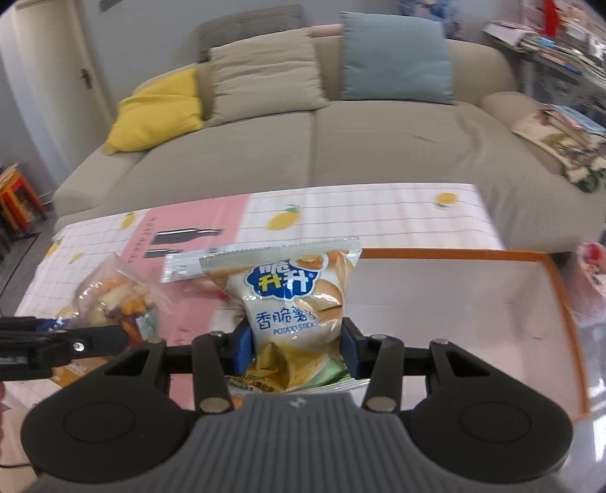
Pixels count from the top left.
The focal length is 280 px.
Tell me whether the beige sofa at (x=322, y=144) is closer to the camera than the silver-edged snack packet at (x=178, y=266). No.
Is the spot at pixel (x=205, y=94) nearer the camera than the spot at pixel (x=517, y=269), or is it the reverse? The spot at pixel (x=517, y=269).
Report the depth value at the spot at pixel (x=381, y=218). ~505 mm.
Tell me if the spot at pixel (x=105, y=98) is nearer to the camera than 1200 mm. No.
